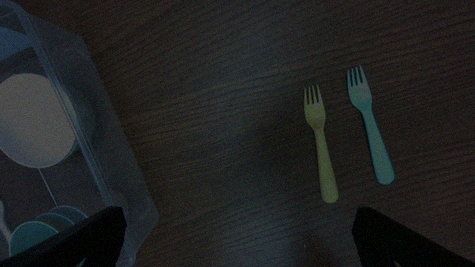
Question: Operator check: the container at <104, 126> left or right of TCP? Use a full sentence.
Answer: With the gripper as reference, the container at <104, 126> sits to the left.

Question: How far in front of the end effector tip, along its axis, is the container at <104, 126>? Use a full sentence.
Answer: The remaining forward travel before the fingers are even with the container at <104, 126> is 8.4 inches.

